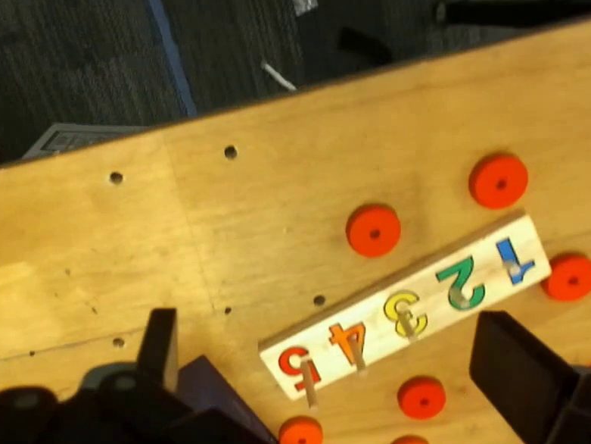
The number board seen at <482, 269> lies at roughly 40 cm from the camera.
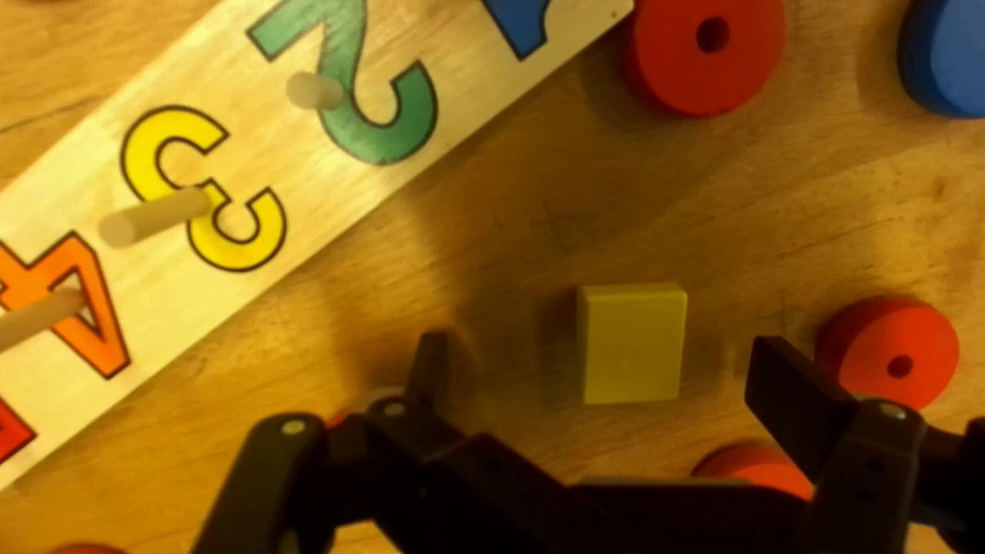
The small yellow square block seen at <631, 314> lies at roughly 15 cm from the camera.
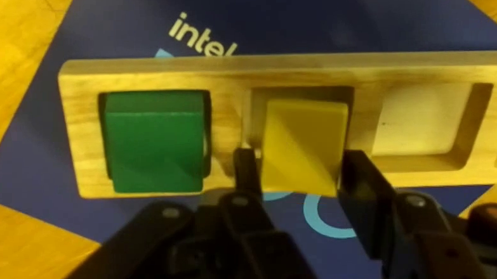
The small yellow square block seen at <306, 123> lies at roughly 16 cm from the camera.
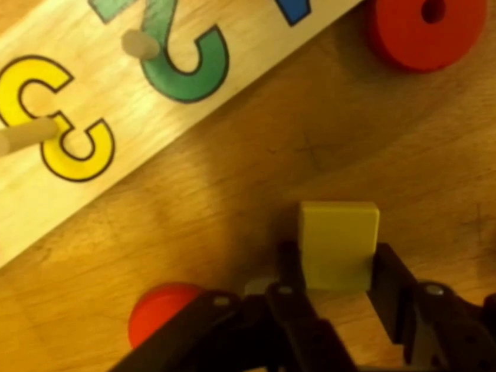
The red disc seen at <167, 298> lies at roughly 17 cm from the camera.
